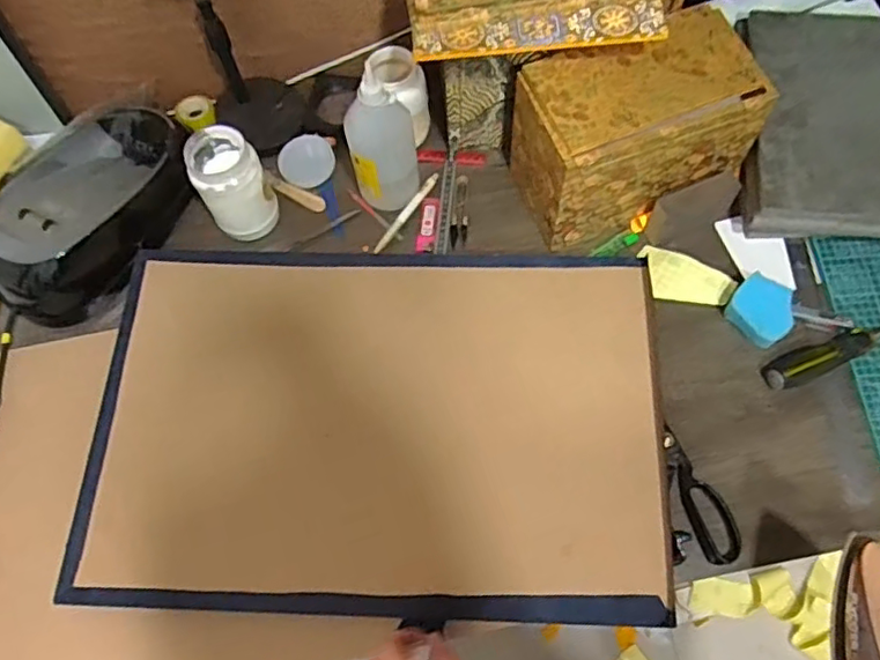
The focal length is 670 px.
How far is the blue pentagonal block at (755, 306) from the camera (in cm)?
73.7
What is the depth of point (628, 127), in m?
0.688
